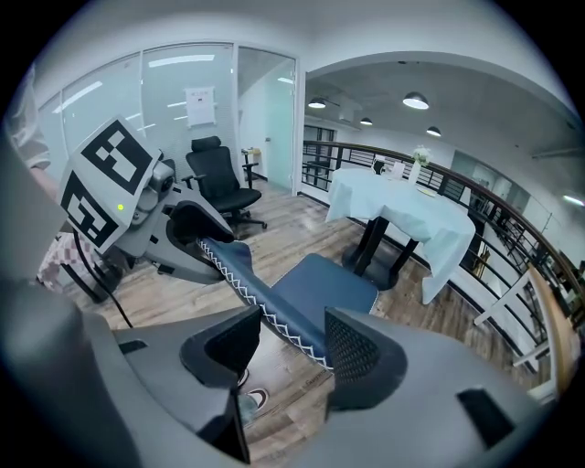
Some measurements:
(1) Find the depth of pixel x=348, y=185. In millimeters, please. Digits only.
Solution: 638
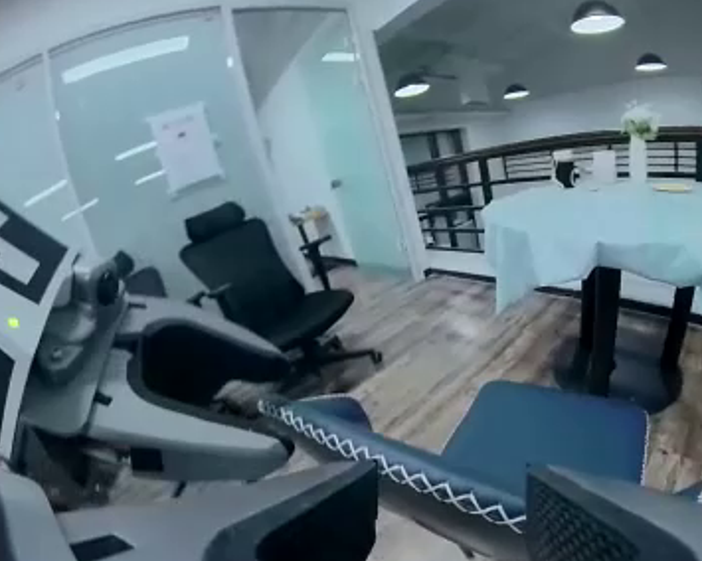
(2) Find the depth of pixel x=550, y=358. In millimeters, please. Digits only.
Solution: 1137
